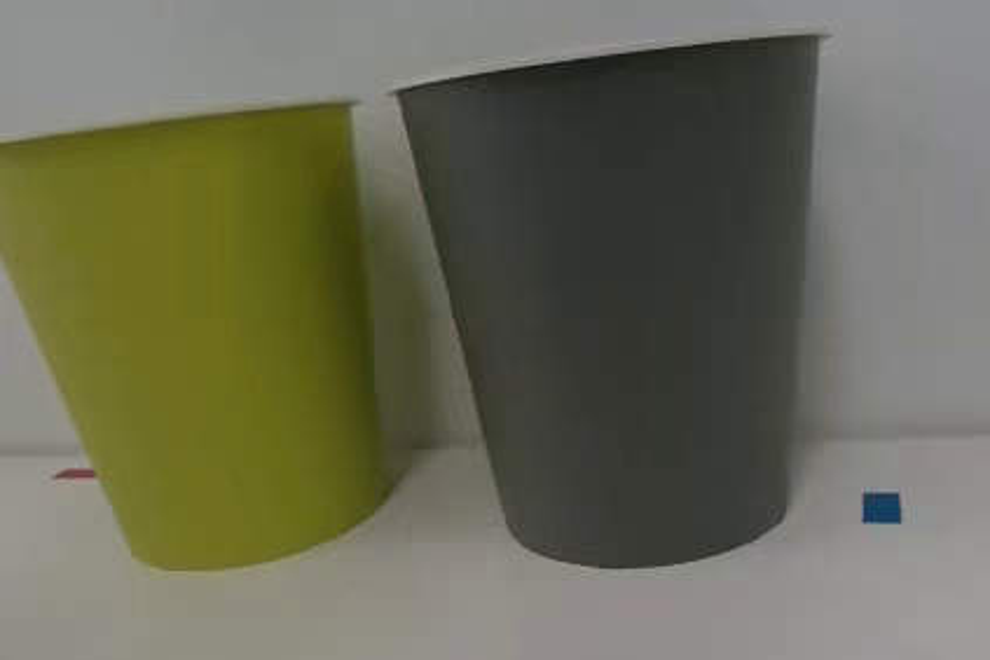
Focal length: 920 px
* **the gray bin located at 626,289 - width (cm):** 16
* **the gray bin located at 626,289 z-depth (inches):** 15
